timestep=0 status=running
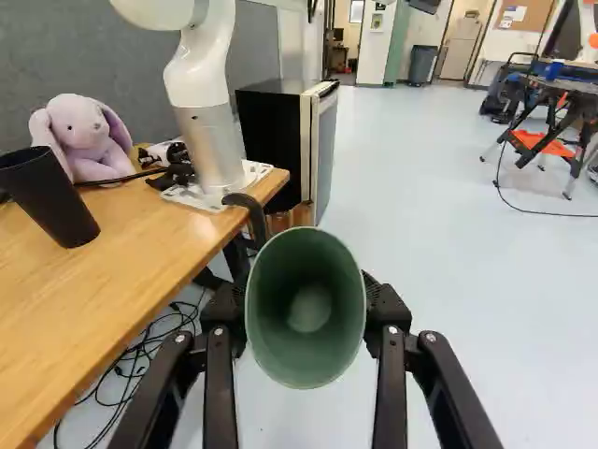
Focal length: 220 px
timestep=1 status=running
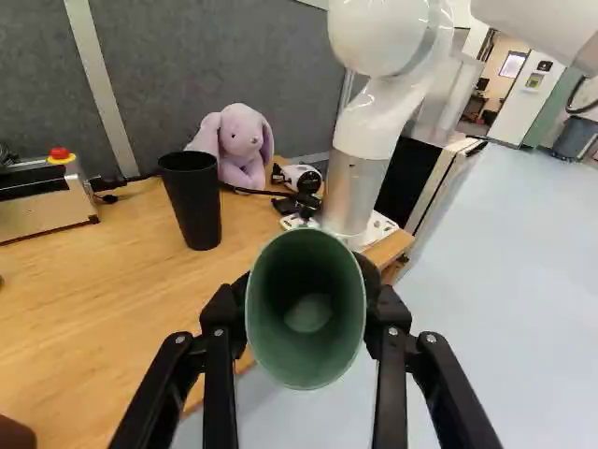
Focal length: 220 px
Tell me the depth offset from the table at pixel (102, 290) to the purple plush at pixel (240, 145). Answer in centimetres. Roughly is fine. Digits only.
19

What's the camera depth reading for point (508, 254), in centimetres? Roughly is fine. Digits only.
181

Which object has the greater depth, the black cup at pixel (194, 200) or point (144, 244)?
point (144, 244)

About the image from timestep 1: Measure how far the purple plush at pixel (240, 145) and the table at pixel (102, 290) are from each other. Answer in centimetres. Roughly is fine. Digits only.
39

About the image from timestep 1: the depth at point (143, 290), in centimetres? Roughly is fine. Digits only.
35

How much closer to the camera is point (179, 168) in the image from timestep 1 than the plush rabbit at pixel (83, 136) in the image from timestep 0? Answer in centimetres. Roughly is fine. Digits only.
10

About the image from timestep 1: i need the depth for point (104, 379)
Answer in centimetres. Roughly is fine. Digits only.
26

